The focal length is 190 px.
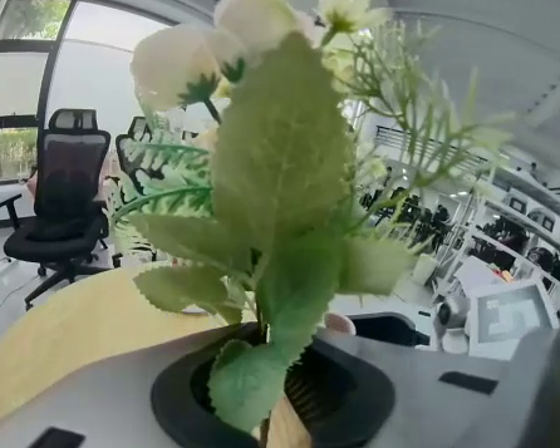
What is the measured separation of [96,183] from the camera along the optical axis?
866 mm

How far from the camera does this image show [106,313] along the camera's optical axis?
0.611 ft

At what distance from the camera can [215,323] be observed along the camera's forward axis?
0.826 ft

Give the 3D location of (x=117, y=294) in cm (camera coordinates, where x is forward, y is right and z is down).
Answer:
(22.3, -25.1, 10.8)

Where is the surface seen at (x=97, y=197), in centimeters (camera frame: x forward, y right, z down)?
(67.9, -87.1, -13.9)

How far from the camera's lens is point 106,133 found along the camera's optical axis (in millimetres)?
887

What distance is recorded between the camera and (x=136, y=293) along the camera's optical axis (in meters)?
0.243

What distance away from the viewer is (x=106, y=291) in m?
0.216

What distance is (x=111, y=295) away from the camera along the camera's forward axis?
21.6 cm

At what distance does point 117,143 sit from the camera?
42.99 inches

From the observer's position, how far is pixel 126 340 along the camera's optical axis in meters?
0.168
